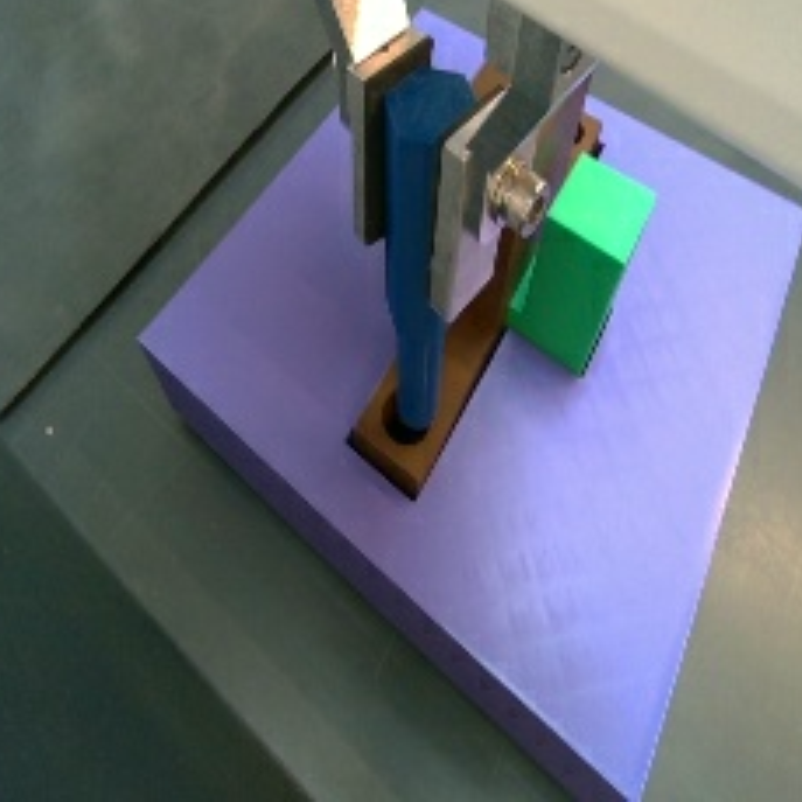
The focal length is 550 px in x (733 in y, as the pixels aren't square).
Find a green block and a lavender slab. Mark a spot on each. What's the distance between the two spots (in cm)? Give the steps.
Green block: pixel (593, 229), depth ~ 19.0 cm
Lavender slab: pixel (551, 562), depth ~ 19.8 cm
Gap across the image ~ 9.0 cm
Depth gap = 19.8 - 19.0 = 0.8 cm
Straight-line distance = sqrt(gap across the image**2 + depth gap**2) = sqrt(9.0**2 + 0.8**2) = 9.0 cm
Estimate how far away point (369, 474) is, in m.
0.21
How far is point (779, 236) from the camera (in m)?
0.26
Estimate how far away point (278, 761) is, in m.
0.22
